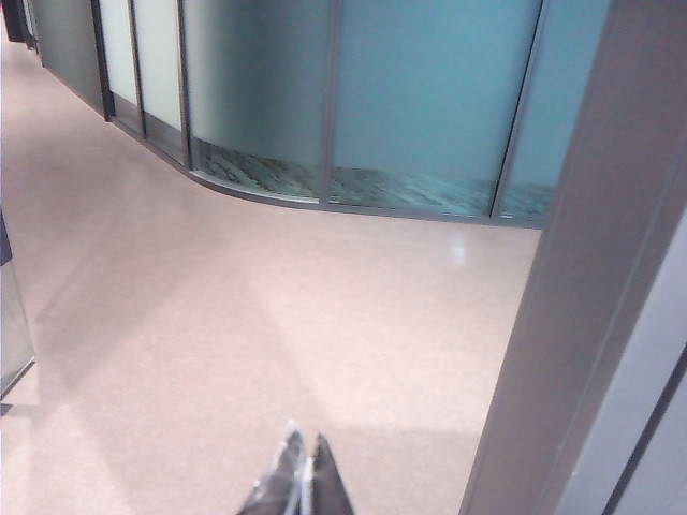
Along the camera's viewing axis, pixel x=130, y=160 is 3.07 m out.
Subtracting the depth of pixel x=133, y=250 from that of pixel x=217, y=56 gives 0.37 m.
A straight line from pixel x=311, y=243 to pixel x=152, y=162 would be 1.43 m long.
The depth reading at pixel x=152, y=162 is 3.08 m.
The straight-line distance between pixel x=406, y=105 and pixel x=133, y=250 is 1.44 m.
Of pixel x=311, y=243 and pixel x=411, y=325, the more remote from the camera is pixel x=311, y=243.
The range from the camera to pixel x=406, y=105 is 2.42 m.
